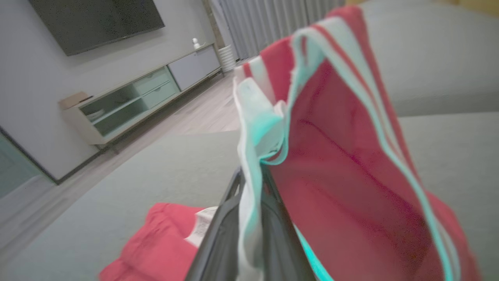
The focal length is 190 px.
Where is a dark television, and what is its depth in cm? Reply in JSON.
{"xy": [89, 24], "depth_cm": 166.6}
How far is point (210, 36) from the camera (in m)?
3.055
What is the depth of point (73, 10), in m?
1.564
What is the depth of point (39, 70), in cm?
144.3
